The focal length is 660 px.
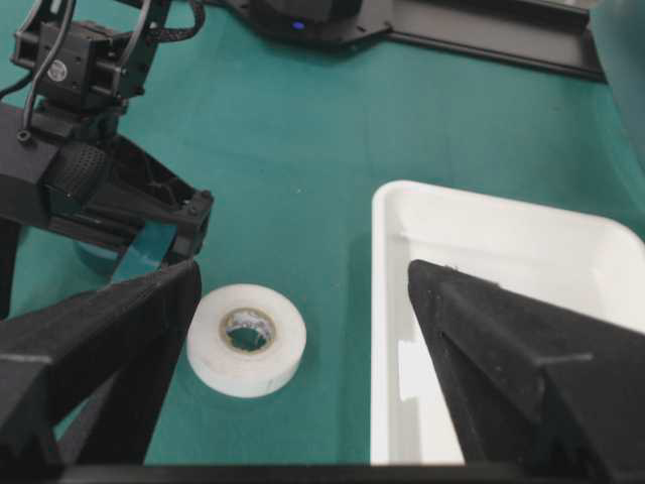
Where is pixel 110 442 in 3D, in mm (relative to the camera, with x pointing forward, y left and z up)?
(117, 37, -34)

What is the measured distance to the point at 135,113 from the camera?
0.562 meters

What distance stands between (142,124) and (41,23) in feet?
0.839

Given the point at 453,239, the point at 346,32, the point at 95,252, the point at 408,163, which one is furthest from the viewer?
the point at 346,32

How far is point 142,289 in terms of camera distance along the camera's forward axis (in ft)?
0.406

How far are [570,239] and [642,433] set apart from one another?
1.580 ft

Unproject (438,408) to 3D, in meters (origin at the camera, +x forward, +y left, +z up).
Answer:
(0.421, -0.077, -0.102)

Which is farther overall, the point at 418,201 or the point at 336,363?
the point at 418,201

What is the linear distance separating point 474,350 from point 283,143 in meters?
0.477

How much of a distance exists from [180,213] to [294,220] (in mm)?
171

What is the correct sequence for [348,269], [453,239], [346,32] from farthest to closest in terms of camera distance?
[346,32]
[453,239]
[348,269]

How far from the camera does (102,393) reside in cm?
12.3

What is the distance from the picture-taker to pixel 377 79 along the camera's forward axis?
2.229 ft

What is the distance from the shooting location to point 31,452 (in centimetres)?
8.1

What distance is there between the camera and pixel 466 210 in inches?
20.30

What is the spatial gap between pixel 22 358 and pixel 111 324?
1.7cm

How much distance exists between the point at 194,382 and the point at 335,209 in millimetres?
195

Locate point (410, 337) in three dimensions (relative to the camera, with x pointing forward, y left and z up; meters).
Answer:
(0.456, -0.064, -0.060)

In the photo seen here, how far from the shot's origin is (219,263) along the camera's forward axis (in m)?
0.466

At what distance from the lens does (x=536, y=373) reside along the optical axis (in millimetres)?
88

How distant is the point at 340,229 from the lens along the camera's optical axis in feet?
1.691

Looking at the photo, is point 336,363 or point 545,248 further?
point 545,248
